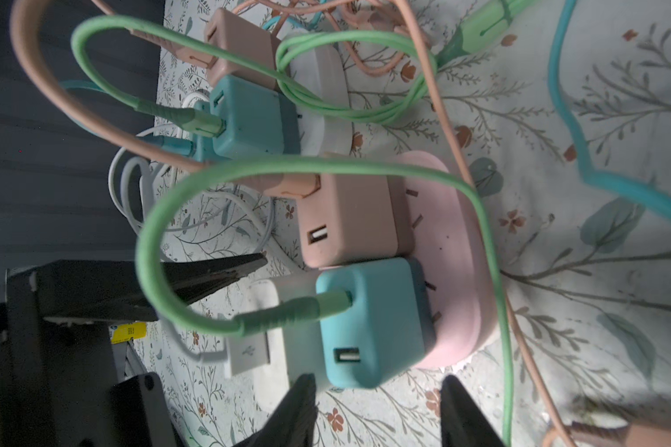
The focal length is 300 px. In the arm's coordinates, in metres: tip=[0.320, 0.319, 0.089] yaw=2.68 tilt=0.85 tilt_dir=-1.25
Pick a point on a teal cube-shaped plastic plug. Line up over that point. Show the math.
Teal cube-shaped plastic plug: at (380, 337)
Going straight down, the gripper lands at: (392, 380)
Gap right in the image ≈ -0.004 m
Gap up in the image ≈ 0.014 m
Image right, in the arm's axes = (cos(yaw), sin(yaw)) = (cos(2.68), sin(2.68)) = (-0.895, 0.445)
Image up, in the arm's axes = (-sin(yaw), cos(yaw)) = (-0.445, -0.895)
Move = gap right · image right + gap up · image up = -0.004 · (-0.895, 0.445) + 0.014 · (-0.445, -0.895) = (-0.003, -0.014) m
New position = tip + move = (0.320, 0.319) + (-0.003, -0.014) = (0.317, 0.305) m
Distance to move = √((-0.003)² + (-0.014)²) = 0.014 m
Already lined up (within 0.02 m)? 0.014 < 0.02, so yes
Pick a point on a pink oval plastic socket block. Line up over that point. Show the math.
Pink oval plastic socket block: at (450, 247)
Going straight down, the gripper lands at: (392, 380)
Gap right in the image ≈ 0.005 m
Gap up in the image ≈ 0.043 m
Image right, in the arm's axes = (cos(yaw), sin(yaw)) = (cos(2.68), sin(2.68)) = (-0.895, 0.445)
Image up, in the arm's axes = (-sin(yaw), cos(yaw)) = (-0.445, -0.895)
Move = gap right · image right + gap up · image up = 0.005 · (-0.895, 0.445) + 0.043 · (-0.445, -0.895) = (-0.024, -0.036) m
New position = tip + move = (0.320, 0.319) + (-0.024, -0.036) = (0.296, 0.283) m
Distance to move = √((-0.024)² + (-0.036)²) = 0.043 m
Already lined up (within 0.02 m)? 0.043 ≥ 0.02, so no
